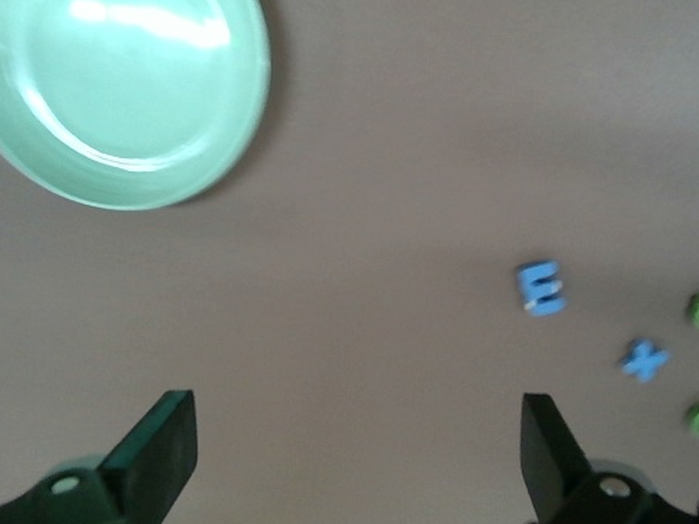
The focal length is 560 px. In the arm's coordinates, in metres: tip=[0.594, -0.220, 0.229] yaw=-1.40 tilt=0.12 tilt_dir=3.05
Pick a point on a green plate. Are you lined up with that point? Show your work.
Green plate: at (106, 31)
Going straight down, the gripper lands at: (388, 234)
Gap right in the picture ≈ -0.180 m
Gap up in the picture ≈ 0.141 m
Picture right, in the arm's axes = (cos(yaw), sin(yaw)) = (cos(-1.40), sin(-1.40)) = (0.170, -0.985)
Picture up, in the arm's axes = (-sin(yaw), cos(yaw)) = (0.985, 0.170)
Move = gap right * picture right + gap up * picture up = -0.180 * (0.170, -0.985) + 0.141 * (0.985, 0.170) = (0.108, 0.201) m
Target = tip + move = (0.594, -0.220) + (0.108, 0.201) = (0.702, -0.019) m
Length of the move = sqrt(0.108^2 + 0.201^2) = 0.228 m
Lined up (within 0.02 m)? 0.228 >= 0.02, so no
